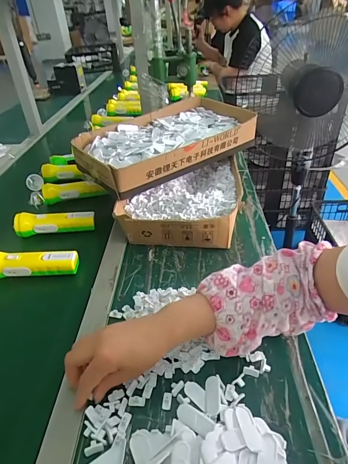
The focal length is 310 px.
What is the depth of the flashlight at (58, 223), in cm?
68.1
